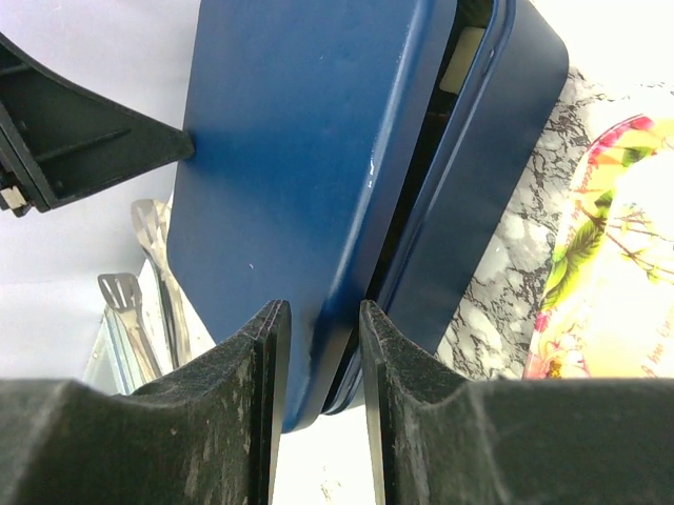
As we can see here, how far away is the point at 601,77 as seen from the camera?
0.504 feet

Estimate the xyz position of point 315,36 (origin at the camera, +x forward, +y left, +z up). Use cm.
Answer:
(15.5, 0.9, 8.3)

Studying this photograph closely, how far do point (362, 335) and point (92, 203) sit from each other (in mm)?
439

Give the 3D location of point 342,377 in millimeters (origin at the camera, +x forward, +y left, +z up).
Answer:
(162, -1, -48)

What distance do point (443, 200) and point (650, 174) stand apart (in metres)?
0.071

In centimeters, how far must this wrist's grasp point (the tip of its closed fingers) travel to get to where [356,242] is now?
2.9

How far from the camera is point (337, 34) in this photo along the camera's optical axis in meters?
0.145

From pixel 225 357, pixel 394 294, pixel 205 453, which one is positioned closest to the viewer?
pixel 205 453

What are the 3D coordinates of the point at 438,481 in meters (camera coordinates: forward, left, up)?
(0.047, -0.011, -0.026)

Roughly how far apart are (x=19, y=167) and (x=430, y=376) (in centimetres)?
20.8

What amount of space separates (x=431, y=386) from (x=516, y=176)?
12.9 cm

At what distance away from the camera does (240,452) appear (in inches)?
3.12

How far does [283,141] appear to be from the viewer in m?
0.169

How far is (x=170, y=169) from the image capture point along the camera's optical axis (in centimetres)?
46.8

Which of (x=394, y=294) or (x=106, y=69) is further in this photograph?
(x=106, y=69)

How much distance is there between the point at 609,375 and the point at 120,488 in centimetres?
15.9

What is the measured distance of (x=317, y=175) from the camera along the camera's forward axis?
5.95 inches

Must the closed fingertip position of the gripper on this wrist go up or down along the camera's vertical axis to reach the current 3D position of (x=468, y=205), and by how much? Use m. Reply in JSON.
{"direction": "up", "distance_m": 0.039}

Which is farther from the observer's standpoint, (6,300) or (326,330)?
(6,300)

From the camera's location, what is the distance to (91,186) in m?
0.213

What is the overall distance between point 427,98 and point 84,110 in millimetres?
176

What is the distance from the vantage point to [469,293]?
190 millimetres

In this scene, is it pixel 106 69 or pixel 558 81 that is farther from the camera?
pixel 106 69

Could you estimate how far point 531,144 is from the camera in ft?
0.549

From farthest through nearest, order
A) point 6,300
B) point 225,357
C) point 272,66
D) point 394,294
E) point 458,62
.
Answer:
point 6,300
point 272,66
point 394,294
point 458,62
point 225,357

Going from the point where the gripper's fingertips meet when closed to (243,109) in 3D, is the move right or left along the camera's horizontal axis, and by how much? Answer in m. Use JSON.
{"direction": "left", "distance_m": 0.040}

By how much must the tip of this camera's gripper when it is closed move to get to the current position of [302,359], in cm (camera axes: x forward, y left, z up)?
(0.5, 0.8, -1.9)
